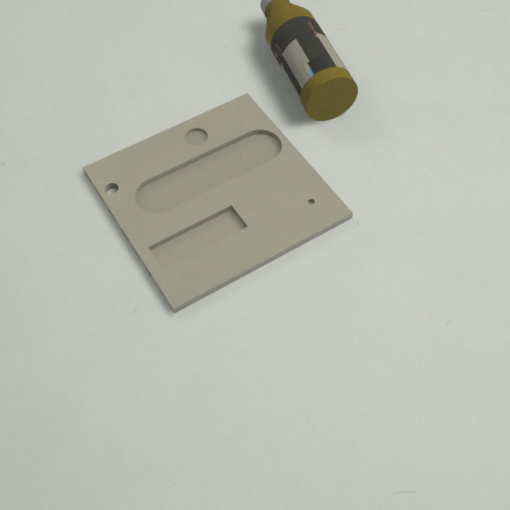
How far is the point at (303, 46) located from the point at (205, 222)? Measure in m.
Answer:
0.201 m
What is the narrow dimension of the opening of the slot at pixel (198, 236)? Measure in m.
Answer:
0.028 m
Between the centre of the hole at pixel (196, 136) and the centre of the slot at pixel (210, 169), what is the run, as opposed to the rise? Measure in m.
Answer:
0.044 m
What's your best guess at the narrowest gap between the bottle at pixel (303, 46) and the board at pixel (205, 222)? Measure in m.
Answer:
0.030 m
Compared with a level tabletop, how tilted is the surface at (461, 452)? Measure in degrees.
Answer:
0°
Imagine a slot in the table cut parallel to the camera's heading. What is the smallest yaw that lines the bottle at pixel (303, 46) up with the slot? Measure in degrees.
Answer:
19°
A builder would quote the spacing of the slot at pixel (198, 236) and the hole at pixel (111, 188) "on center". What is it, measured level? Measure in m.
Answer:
0.098 m
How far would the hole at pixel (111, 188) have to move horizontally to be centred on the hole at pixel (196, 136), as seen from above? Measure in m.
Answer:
0.097 m
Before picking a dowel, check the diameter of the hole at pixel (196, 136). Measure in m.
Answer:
0.022 m
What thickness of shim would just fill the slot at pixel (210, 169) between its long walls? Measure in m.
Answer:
0.042 m
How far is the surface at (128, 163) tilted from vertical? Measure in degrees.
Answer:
90°
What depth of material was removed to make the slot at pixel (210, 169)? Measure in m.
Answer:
0.006 m
